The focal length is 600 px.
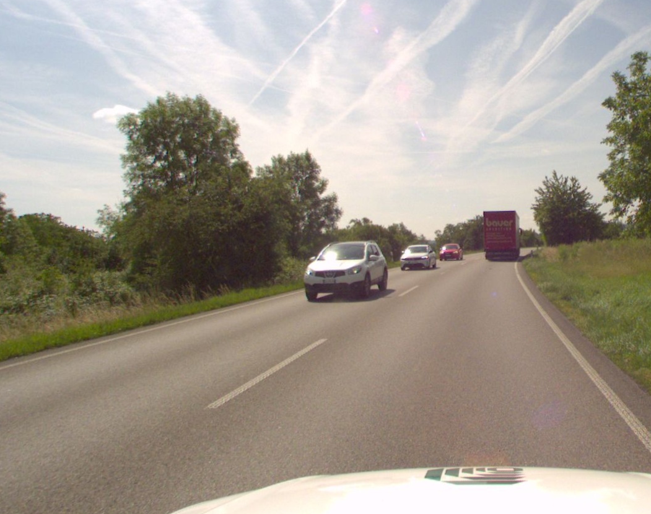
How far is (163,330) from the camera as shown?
1274 cm

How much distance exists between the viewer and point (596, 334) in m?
8.62

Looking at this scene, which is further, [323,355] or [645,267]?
[645,267]

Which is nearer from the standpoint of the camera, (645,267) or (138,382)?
(138,382)

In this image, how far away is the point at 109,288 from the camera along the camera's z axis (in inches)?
1136

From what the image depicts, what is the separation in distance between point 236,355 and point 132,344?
271 centimetres

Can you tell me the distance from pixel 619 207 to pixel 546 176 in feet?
143

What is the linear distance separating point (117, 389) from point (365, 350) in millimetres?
3094

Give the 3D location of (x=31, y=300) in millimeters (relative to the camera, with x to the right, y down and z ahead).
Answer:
(-11387, 1699, 27842)

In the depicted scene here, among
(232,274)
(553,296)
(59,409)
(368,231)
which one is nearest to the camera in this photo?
(59,409)

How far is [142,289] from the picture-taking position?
104 feet

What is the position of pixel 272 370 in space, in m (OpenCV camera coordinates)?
(-0.58, 1.38, 7.78)

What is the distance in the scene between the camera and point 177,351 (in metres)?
9.91

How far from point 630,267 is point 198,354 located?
19842 millimetres

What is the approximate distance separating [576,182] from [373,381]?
64577mm

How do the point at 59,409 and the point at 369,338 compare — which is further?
the point at 369,338

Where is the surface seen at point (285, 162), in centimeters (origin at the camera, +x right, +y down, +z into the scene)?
(-283, -779, 5207)

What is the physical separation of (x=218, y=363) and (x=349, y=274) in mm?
9510

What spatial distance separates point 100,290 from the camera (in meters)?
26.1

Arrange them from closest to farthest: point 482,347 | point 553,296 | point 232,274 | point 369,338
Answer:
point 482,347 → point 369,338 → point 553,296 → point 232,274

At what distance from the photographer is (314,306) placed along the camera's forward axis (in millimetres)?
15842

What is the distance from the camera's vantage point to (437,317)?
40.1ft

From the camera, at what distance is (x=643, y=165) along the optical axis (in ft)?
77.5
